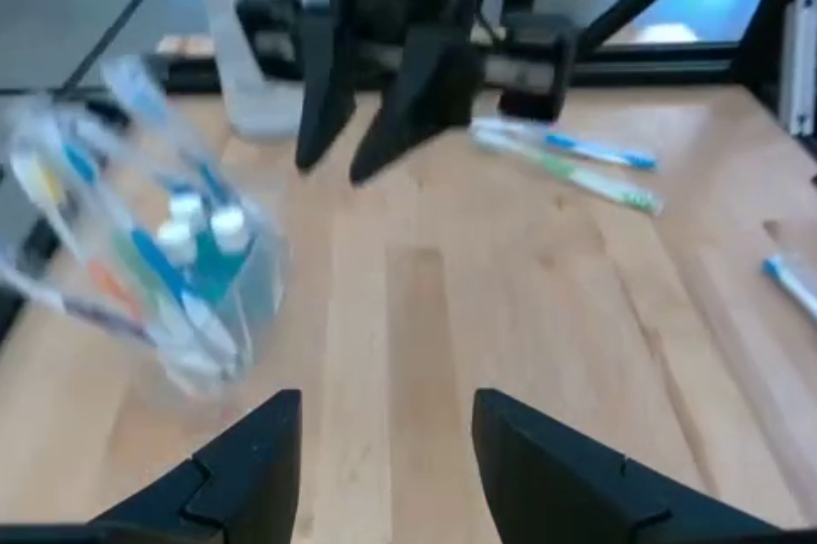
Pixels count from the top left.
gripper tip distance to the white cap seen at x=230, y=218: 28 centimeters
